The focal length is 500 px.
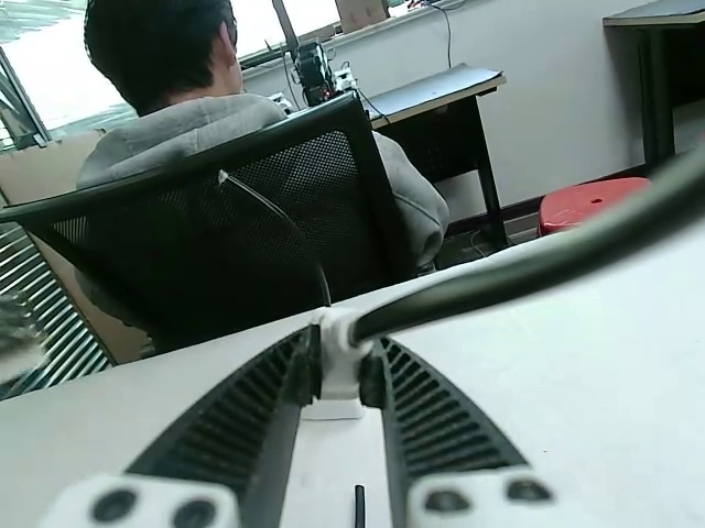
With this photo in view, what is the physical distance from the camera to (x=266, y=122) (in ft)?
2.146

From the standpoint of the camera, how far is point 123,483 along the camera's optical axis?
0.074 m

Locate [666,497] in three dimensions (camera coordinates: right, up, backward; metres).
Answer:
(0.138, -0.106, -0.224)

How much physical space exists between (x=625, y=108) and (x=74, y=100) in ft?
8.052

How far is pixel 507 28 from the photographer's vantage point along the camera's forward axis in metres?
2.171

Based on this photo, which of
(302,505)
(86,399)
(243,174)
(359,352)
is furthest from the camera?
(243,174)

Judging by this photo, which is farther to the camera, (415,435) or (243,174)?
(243,174)

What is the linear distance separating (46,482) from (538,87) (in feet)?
7.798

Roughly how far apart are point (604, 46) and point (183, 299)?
2.221 m

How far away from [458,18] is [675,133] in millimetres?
1125

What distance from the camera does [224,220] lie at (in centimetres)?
66.1

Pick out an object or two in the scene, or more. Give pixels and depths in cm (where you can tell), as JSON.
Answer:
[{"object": "window", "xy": [39, 62]}, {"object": "corded plug", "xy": [339, 376], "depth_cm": 12.7}]

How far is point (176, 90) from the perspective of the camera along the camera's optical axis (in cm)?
71.1

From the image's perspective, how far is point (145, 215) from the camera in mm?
653

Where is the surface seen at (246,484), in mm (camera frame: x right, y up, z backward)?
(-19, -35, -80)

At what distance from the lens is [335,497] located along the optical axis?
282 mm

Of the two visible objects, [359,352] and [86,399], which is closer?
[359,352]

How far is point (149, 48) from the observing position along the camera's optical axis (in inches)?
26.78
